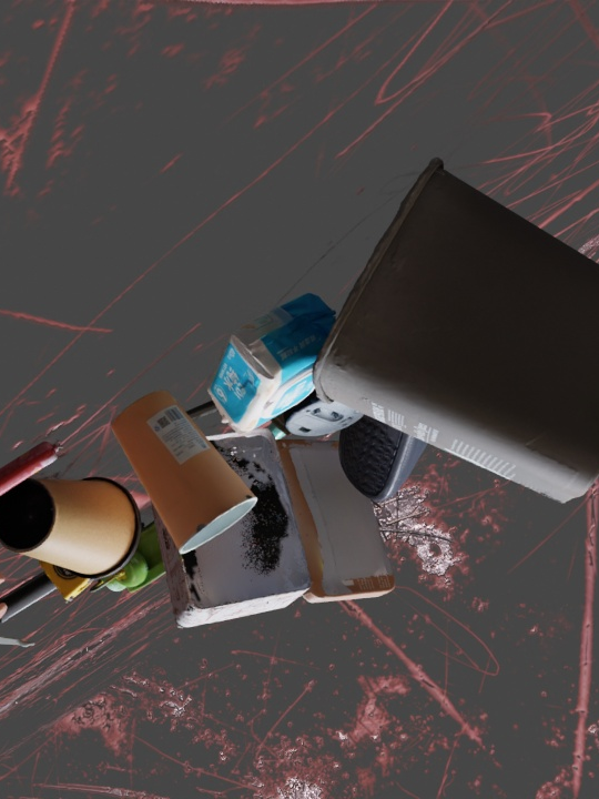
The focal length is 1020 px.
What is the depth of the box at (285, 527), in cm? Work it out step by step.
Edge pixels: (158, 539), (373, 504)
Actual size ~ 22.6 cm
Size in pixels = sqrt((373 - 158)**2 + (539 - 504)**2) = 218 px
Depth = focal length * actual size / size in pixels = 1020 * 22.6 / 218 = 105.7 cm
